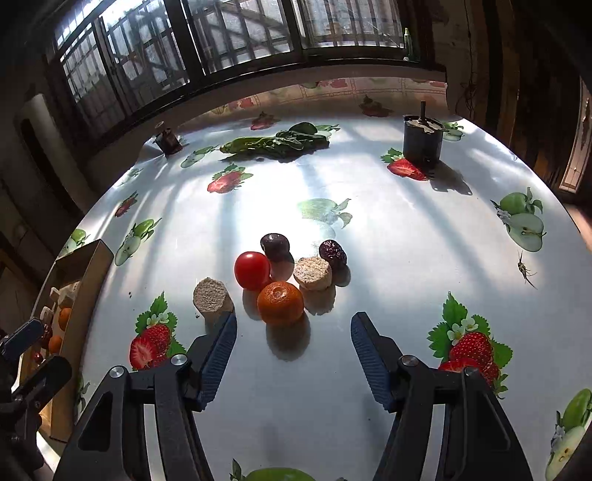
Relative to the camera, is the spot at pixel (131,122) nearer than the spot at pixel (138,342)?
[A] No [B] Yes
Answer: A
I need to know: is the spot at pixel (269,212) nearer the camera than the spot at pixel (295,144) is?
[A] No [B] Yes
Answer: B
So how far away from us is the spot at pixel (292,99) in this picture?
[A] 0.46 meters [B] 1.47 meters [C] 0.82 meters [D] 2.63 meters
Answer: A
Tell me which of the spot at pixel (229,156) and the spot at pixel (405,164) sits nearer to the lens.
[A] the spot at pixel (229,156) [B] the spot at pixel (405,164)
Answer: B
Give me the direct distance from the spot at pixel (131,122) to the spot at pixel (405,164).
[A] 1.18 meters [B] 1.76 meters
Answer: B
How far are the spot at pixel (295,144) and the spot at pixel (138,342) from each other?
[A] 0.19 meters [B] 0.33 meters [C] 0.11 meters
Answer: B
